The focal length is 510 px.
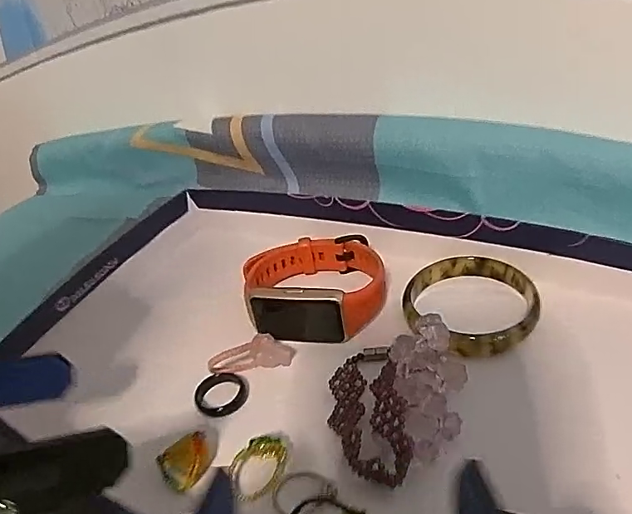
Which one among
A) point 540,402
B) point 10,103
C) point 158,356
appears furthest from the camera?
point 10,103

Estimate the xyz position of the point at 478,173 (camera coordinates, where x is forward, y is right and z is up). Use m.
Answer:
(0.304, 0.100, 0.055)

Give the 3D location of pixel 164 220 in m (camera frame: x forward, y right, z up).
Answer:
(0.311, -0.095, 0.025)

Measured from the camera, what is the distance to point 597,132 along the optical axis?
0.887ft

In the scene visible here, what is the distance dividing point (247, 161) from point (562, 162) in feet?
0.767

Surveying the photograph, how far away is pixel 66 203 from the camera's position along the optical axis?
461mm

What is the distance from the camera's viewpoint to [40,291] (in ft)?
1.047

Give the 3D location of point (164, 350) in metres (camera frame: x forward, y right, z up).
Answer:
(0.236, -0.074, -0.043)

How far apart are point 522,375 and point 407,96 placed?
21.1 cm

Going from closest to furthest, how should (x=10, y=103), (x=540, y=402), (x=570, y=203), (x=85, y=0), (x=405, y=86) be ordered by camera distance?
(x=540, y=402) → (x=570, y=203) → (x=405, y=86) → (x=85, y=0) → (x=10, y=103)

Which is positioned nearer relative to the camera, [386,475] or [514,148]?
[386,475]

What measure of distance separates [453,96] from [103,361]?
259 millimetres

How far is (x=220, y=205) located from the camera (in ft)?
1.036

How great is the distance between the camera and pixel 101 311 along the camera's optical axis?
265mm

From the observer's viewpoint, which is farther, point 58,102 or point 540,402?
point 58,102

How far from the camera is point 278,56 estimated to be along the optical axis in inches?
14.07

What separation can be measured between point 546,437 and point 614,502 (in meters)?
0.035

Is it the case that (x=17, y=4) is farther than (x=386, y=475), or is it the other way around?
(x=17, y=4)

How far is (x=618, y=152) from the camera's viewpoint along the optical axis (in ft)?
0.850

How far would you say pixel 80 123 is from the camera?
51.1 centimetres

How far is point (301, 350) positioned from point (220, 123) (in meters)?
0.246

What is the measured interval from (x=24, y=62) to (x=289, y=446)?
563 millimetres

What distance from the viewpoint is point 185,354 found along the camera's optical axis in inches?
9.09
